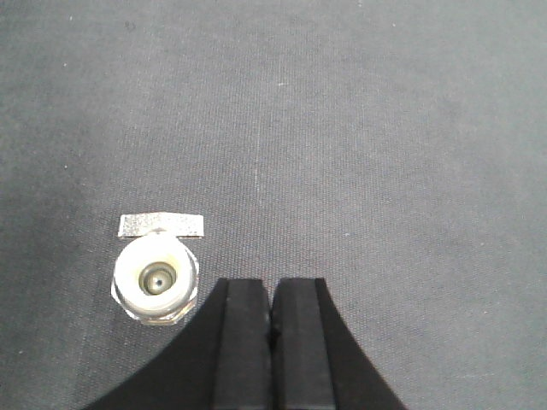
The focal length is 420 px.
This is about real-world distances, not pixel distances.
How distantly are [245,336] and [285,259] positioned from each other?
226 millimetres

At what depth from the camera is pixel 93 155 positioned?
31.8cm

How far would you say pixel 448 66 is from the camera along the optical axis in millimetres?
405

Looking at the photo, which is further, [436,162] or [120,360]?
[436,162]

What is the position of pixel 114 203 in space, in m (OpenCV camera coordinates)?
(-0.109, 0.012, 0.307)

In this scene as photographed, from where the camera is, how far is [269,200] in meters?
0.326

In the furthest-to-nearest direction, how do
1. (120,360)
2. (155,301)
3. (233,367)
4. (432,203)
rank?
1. (432,203)
2. (120,360)
3. (155,301)
4. (233,367)

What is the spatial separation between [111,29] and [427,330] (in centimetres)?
34.7

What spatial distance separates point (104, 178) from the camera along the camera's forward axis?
313 mm

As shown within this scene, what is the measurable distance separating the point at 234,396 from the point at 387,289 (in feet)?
0.871

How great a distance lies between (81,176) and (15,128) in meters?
0.063

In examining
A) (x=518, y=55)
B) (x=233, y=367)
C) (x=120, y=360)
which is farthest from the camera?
(x=518, y=55)

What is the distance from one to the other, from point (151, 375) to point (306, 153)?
0.937ft

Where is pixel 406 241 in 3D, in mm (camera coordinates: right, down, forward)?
(110, 43, 330)

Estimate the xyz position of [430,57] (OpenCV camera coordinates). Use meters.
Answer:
(0.158, -0.123, 0.405)

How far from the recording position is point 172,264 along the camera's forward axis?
8.68 inches

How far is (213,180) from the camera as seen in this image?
1.065 feet

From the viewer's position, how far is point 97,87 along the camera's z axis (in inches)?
13.37

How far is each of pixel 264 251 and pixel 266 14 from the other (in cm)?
22.4

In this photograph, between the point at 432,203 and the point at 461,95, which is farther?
the point at 461,95

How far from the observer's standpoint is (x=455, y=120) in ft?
1.253

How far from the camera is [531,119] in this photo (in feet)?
1.296

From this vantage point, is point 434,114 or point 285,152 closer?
point 285,152
